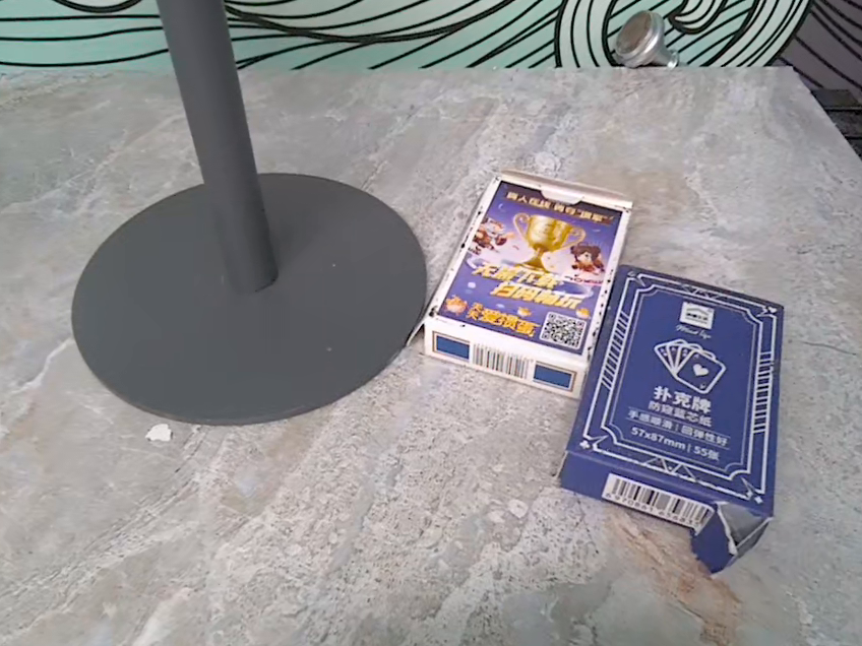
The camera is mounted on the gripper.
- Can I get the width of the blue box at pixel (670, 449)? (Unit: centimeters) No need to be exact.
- approx. 6 cm
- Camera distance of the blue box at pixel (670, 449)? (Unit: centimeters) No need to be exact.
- approx. 21 cm
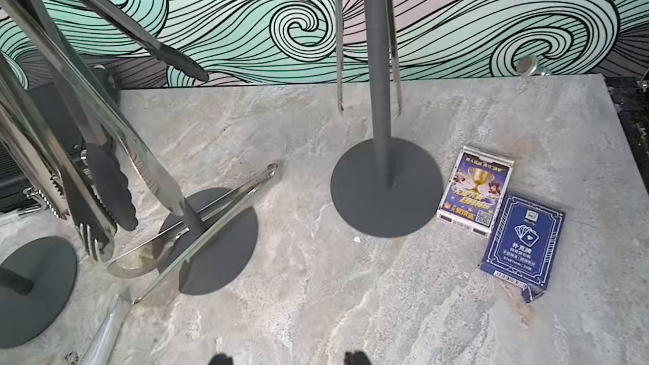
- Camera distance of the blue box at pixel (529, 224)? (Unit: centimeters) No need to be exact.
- approx. 43 cm
